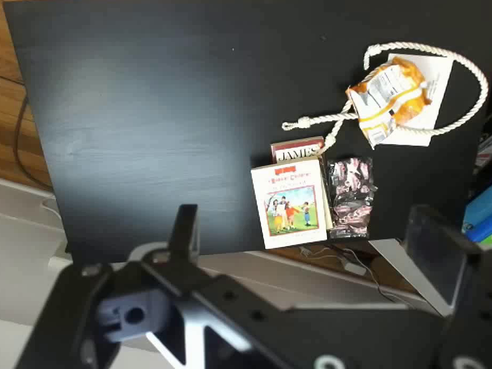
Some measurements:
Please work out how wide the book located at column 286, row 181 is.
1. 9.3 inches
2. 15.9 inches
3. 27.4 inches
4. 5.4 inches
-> 4. 5.4 inches
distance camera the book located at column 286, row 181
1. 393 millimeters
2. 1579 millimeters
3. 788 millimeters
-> 3. 788 millimeters
